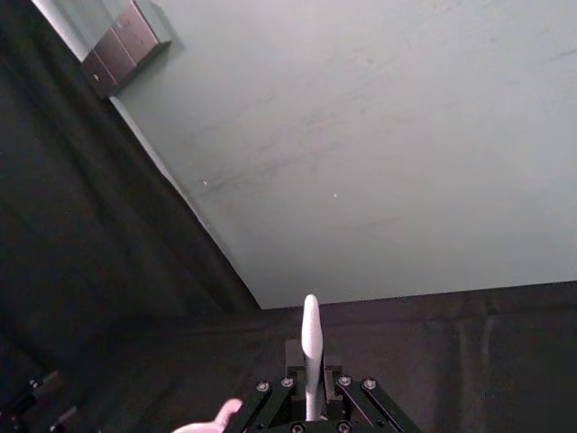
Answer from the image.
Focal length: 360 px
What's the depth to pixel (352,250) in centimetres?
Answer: 81.9cm
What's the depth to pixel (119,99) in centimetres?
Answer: 87.2cm
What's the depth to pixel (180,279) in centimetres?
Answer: 97.4cm
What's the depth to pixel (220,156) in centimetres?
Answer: 83.7cm
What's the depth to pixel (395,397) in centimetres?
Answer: 33.4cm
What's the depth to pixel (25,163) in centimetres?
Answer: 78.5cm
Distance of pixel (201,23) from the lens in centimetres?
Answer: 67.4cm
